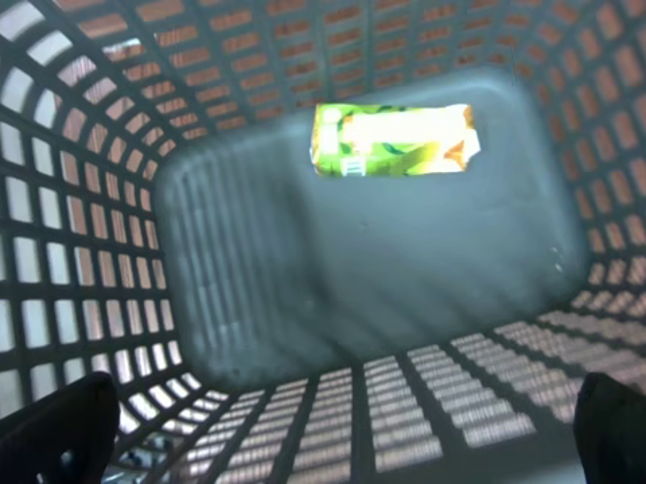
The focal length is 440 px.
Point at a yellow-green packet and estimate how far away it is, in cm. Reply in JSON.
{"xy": [372, 140], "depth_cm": 35.6}
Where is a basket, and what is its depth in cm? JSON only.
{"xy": [78, 96], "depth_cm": 28.8}
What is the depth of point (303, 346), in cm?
37.8
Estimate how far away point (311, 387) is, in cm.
33.6
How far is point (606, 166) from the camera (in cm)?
32.6
